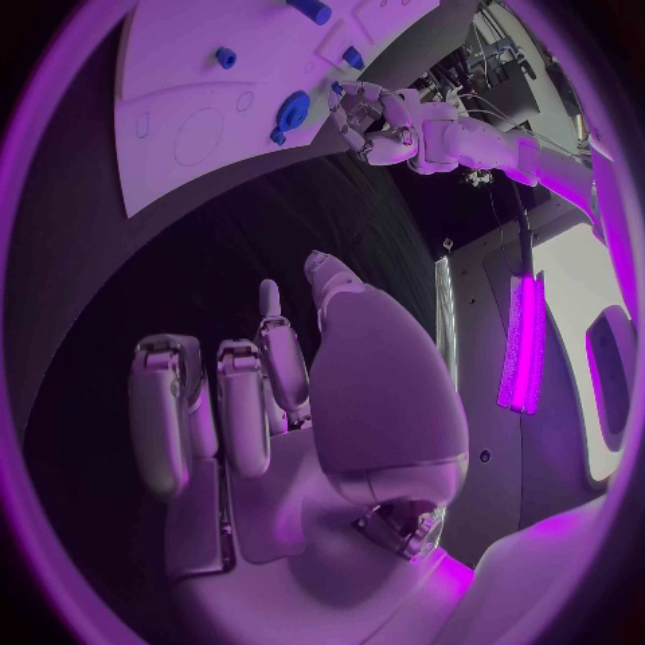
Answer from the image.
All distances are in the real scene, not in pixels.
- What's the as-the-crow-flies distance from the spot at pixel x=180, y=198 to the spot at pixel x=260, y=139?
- ~13.8 cm
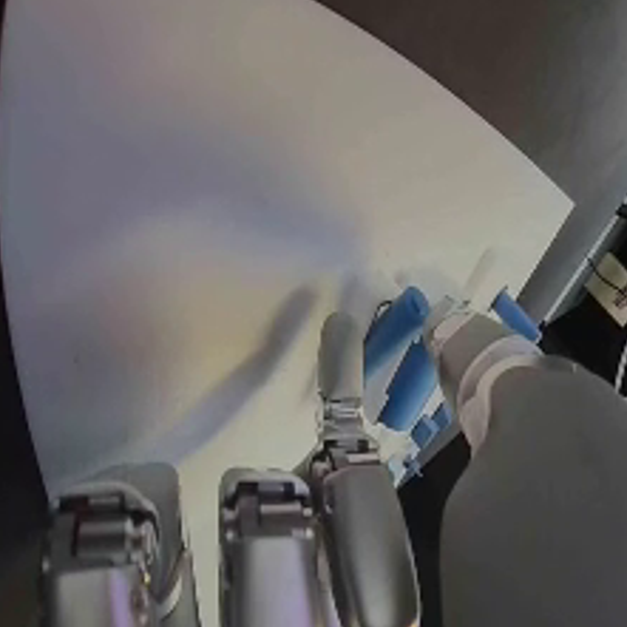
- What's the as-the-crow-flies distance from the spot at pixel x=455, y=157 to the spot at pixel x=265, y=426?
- ~11.7 cm
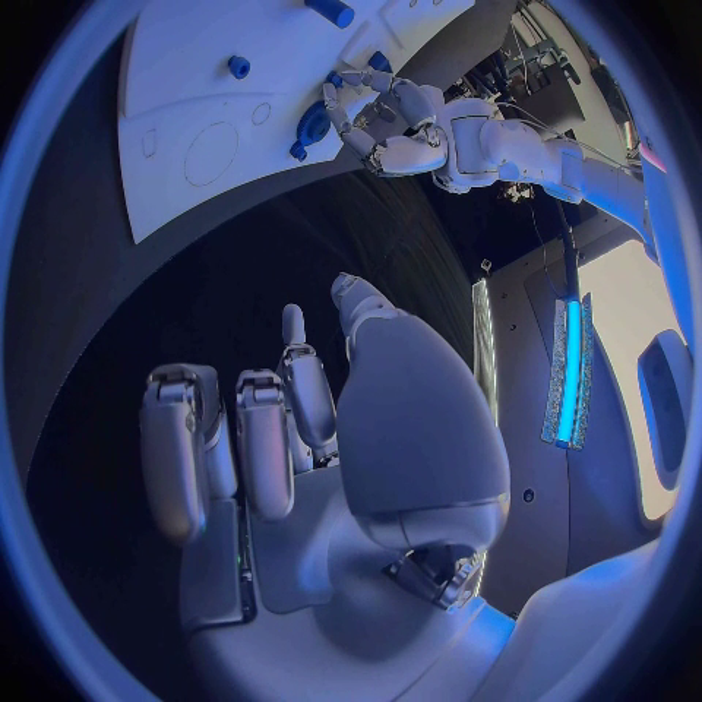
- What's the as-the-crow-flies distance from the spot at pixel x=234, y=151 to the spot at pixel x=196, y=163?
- ~4.7 cm
